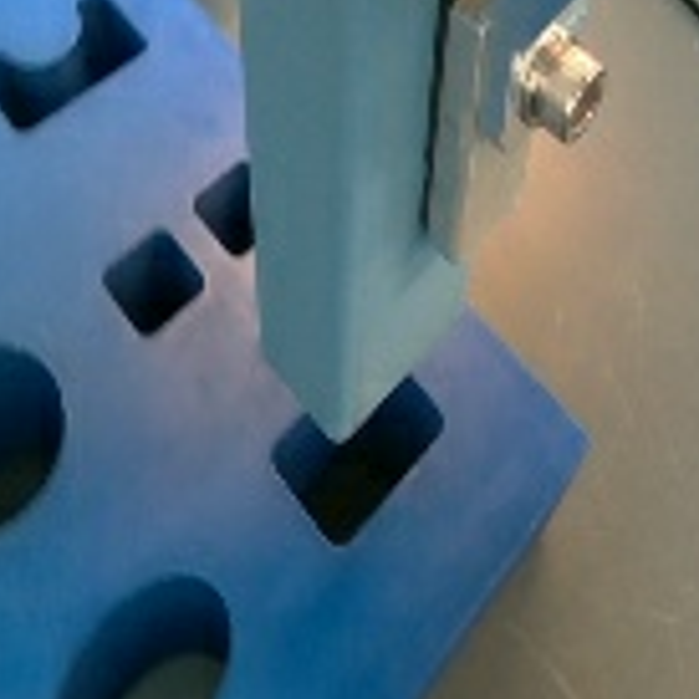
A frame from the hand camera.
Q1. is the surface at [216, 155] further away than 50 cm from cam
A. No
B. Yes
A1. A

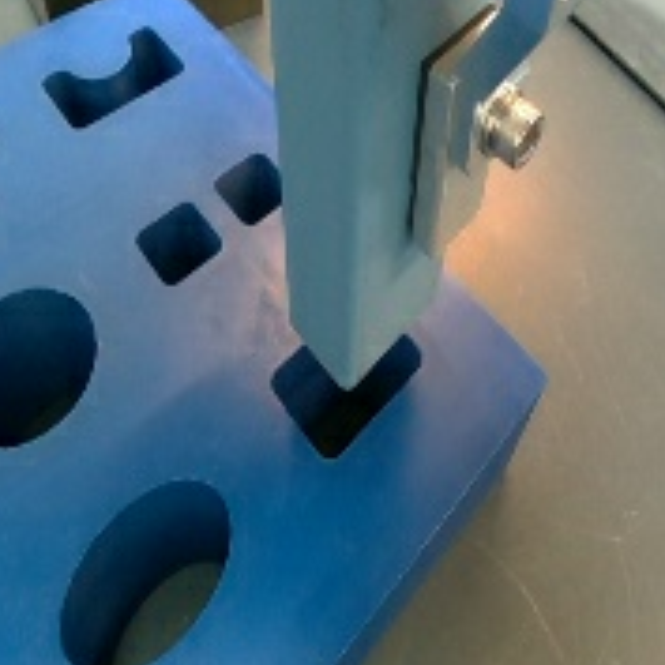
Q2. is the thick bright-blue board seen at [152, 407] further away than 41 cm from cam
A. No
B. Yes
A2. A

